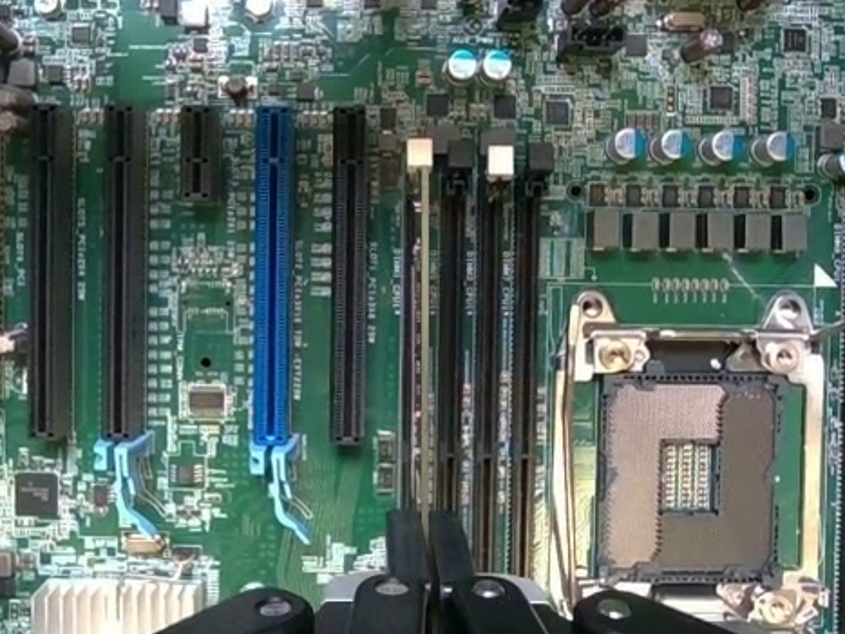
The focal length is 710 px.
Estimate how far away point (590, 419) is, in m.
0.200
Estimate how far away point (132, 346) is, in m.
0.196
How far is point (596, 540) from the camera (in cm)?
20.0
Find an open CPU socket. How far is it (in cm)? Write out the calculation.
Pixel: (690, 466)
Edge pixels: (554, 474), (822, 474)
Apparent size = 822 - 554 = 268 px
Actual size ≈ 7.7 cm
Depth = focal length · actual size / apparent size = 710 · 7.7 / 268 = 20.4 cm
